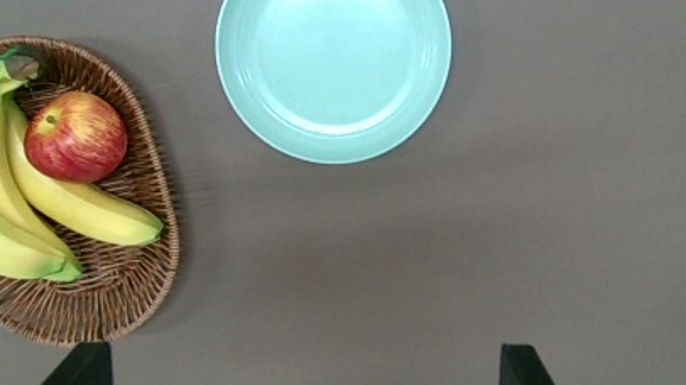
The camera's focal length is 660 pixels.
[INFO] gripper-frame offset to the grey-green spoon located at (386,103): Not in the image.
[INFO] pixel of the red-yellow apple: (76,137)
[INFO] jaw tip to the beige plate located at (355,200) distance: No beige plate in this image.
